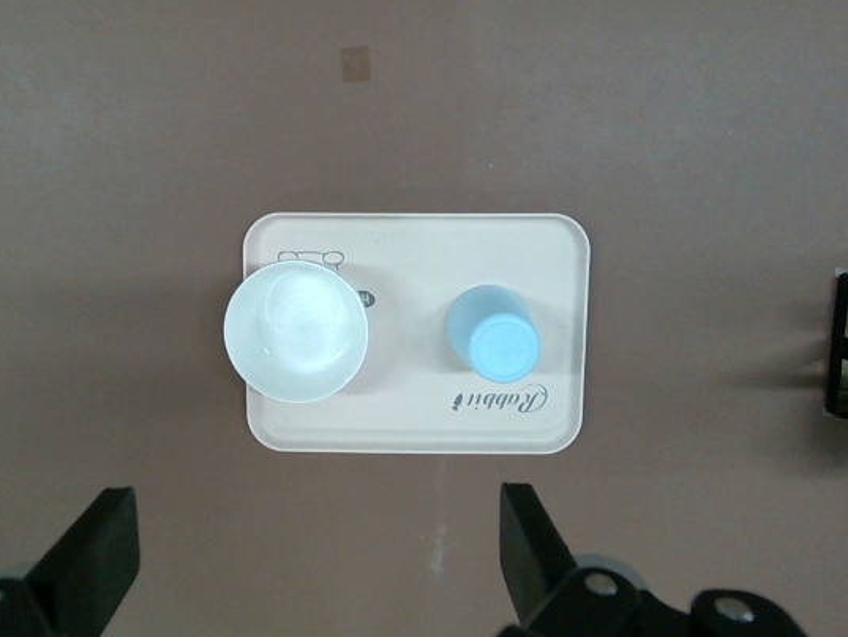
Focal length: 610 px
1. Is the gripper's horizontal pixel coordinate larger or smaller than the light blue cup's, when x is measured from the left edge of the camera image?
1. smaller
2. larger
1
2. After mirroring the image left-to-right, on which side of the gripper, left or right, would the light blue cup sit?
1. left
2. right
1
